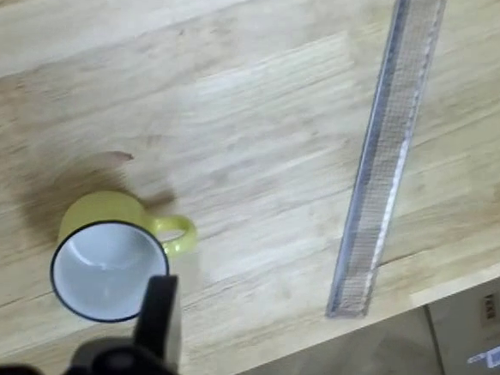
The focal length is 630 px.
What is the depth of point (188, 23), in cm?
53.3
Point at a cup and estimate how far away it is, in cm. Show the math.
Position in the image: (111, 256)
Edges: (94, 320), (139, 202)
Size in the image = √((139 - 94)² + (320 - 202)²) = 126 px
Real size ≈ 10.8 cm
Distance from the camera = focal length · real size / size in the image = 630 · 10.8 / 126 = 54.0 cm
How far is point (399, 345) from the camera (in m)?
1.681
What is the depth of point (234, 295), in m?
0.655
